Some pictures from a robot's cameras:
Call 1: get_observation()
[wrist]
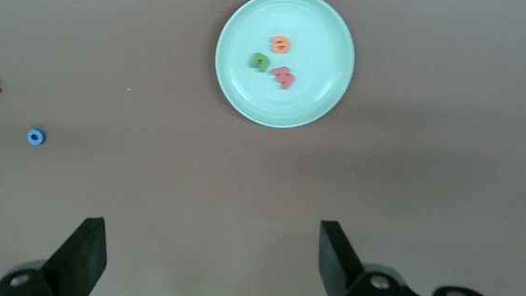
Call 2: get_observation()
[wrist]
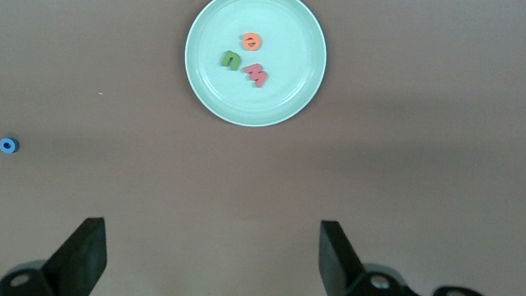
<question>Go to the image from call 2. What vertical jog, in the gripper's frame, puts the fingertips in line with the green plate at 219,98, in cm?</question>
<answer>1.1 cm up</answer>
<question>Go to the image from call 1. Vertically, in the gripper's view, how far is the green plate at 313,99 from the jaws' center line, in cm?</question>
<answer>0.9 cm up</answer>
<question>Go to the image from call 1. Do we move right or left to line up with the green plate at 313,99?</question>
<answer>Right</answer>
